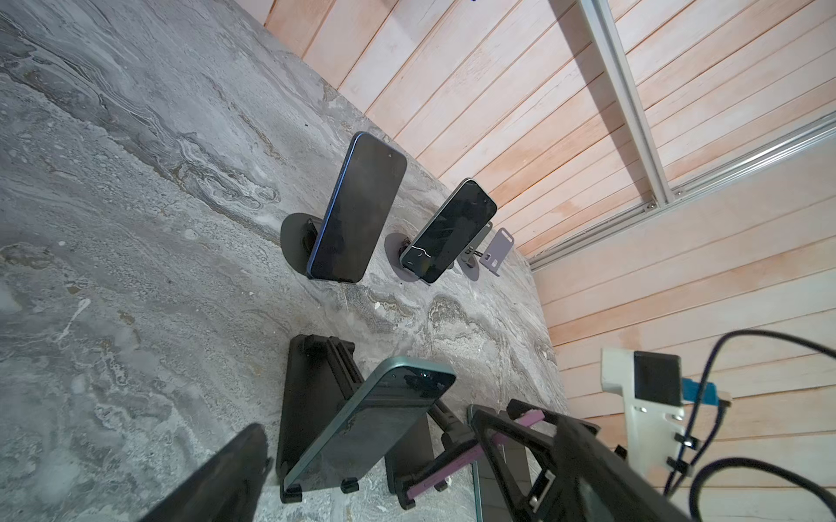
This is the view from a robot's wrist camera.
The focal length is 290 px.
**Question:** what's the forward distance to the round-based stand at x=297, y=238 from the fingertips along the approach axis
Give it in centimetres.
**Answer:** Around 25.4 centimetres to go.

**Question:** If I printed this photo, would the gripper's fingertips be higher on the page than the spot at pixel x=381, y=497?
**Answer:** Yes.

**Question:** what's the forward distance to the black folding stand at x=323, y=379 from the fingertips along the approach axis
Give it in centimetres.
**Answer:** Around 15.0 centimetres to go.

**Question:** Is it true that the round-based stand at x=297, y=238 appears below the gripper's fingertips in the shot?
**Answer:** No.

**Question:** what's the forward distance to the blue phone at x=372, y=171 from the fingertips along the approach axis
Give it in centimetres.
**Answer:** Around 23.4 centimetres to go.

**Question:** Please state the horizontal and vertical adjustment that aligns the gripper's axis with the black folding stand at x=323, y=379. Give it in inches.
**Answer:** Move 3.4 inches to the left and 5.4 inches down.

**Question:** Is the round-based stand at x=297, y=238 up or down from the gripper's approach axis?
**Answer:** To aim directly at the round-based stand at x=297, y=238, the end effector must shift, in its own frame, down.

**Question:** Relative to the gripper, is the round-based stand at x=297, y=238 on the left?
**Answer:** Yes.

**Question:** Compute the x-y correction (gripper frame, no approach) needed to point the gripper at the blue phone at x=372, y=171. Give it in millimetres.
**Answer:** To line the gripper up with the blue phone at x=372, y=171 in its own frame, it should move 37 millimetres to the left and 37 millimetres up.

